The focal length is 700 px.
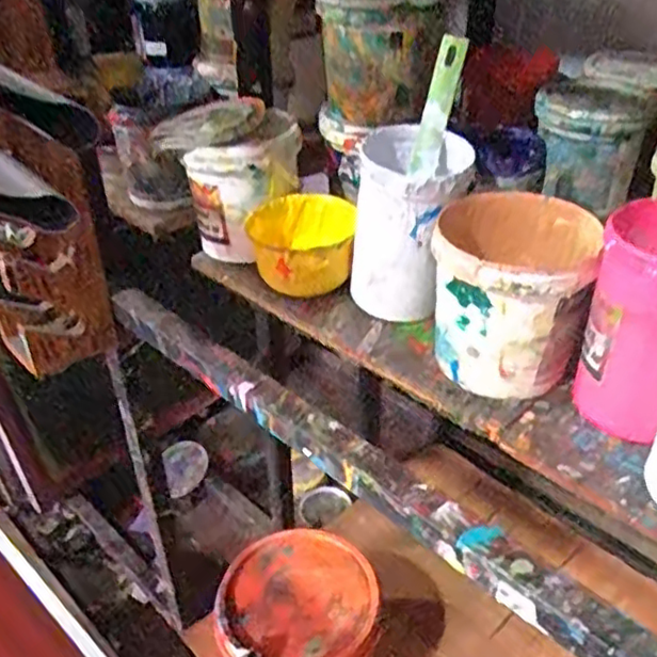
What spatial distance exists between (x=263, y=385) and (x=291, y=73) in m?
0.39

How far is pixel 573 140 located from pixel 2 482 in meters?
1.07

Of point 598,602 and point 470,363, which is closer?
point 598,602

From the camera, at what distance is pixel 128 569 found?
117.7cm

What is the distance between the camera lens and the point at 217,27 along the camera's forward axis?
79.2 centimetres

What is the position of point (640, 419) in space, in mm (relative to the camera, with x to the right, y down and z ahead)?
(214, 62, 480)

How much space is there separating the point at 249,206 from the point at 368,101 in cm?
15.2

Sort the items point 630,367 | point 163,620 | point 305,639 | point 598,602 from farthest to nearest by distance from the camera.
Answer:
point 163,620, point 305,639, point 630,367, point 598,602

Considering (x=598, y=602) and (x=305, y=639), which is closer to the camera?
(x=598, y=602)

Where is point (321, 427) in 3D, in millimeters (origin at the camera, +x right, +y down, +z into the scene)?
(-5, 77, 549)

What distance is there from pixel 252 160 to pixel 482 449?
0.34m

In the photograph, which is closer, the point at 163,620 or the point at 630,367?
the point at 630,367

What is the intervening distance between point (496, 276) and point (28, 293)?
0.46 metres

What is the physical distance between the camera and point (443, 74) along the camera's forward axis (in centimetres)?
57.6

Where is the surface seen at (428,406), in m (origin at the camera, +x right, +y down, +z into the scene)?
(0.079, 0.062, 0.556)

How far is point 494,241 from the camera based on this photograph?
1.858 feet

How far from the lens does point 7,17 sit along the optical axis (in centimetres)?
53.9

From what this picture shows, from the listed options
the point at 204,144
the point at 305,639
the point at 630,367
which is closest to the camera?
the point at 630,367

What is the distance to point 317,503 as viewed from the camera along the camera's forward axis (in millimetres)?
1292

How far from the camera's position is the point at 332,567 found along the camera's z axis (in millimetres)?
949

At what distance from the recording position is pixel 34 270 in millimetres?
663

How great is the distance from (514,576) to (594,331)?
17.9cm

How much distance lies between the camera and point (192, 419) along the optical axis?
1366 mm
